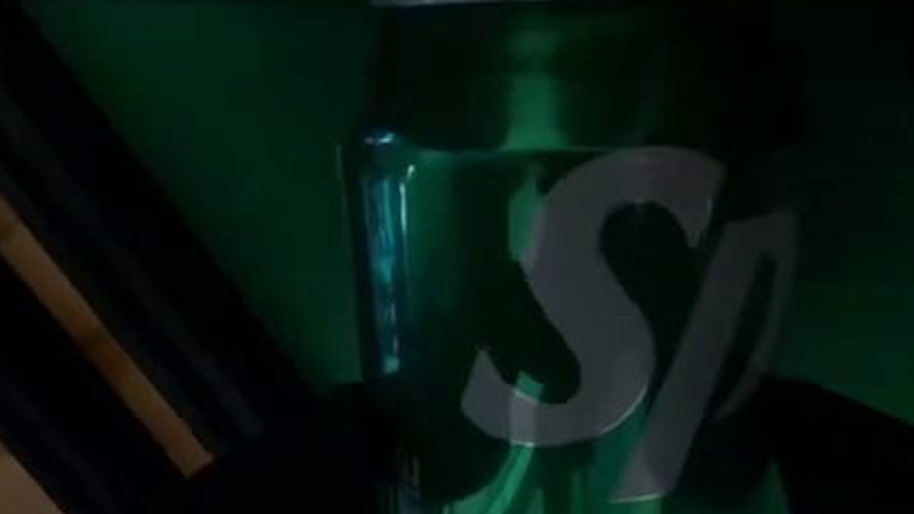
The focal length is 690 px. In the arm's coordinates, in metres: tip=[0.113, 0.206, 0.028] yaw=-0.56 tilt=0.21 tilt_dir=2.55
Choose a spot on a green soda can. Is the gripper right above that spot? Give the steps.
Green soda can: at (561, 312)
Going straight down, the gripper lands at: (567, 416)
Gap right in the picture: about 0.002 m
Gap up in the picture: about 0.025 m
Picture right, in the arm's axes = (cos(yaw), sin(yaw)) = (cos(-0.56), sin(-0.56)) = (0.847, -0.531)
Picture up, in the arm's axes = (-sin(yaw), cos(yaw)) = (0.531, 0.847)
Move = gap right * picture right + gap up * picture up = 0.002 * (0.847, -0.531) + 0.025 * (0.531, 0.847) = (0.015, 0.020) m
Target = tip + move = (0.113, 0.206) + (0.015, 0.020) = (0.128, 0.226) m
Distance to move = sqrt(0.015^2 + 0.020^2) = 0.025 m
Lined up (within 0.02 m)? 0.025 >= 0.02, so no
